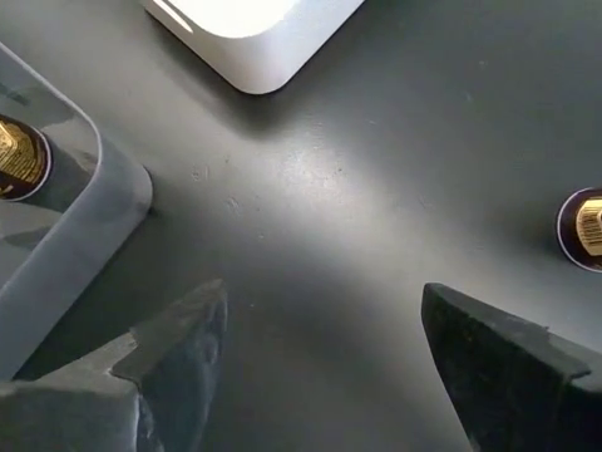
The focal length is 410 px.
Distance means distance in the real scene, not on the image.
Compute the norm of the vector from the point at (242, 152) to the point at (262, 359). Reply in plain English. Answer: Close to 126 millimeters.
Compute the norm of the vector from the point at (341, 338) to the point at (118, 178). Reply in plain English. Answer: Close to 149 millimeters.
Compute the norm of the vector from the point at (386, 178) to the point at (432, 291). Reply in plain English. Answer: Close to 154 millimeters.
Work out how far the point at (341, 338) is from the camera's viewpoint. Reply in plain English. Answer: 239 millimeters, roughly.
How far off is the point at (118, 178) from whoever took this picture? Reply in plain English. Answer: Estimated at 186 millimeters.
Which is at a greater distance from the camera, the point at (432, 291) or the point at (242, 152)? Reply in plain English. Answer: My answer is the point at (242, 152).
